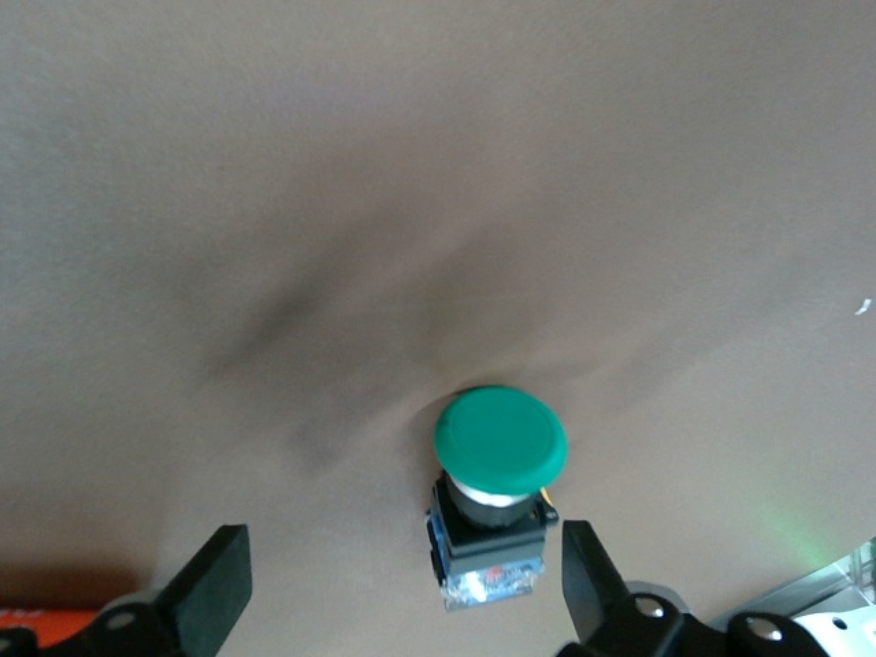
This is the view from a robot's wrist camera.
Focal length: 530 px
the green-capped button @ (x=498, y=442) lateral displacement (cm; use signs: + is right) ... +2.6
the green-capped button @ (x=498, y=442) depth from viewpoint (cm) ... 15.1
